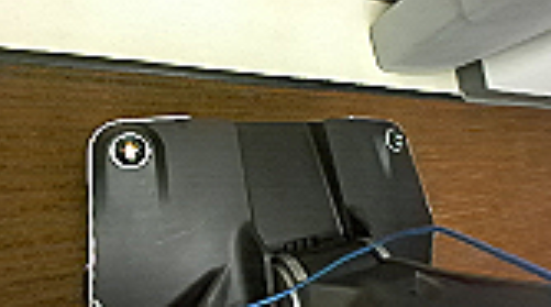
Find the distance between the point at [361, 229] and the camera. roughly 572 mm
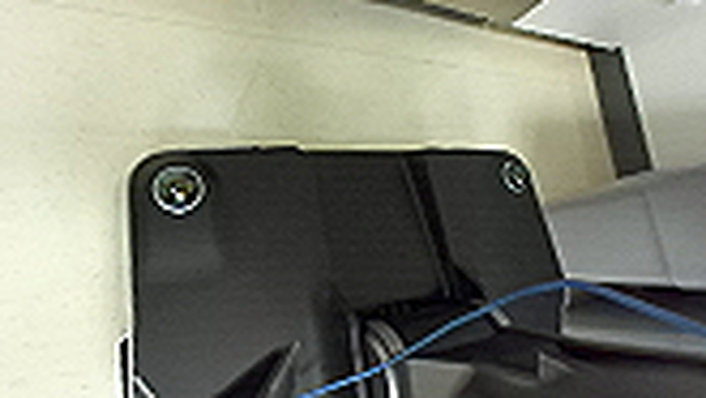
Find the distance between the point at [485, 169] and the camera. roughly 667 mm
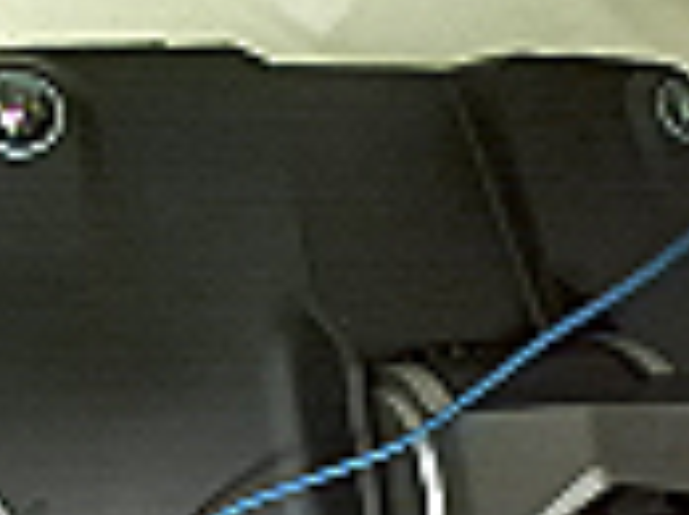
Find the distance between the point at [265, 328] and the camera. roughly 446 mm
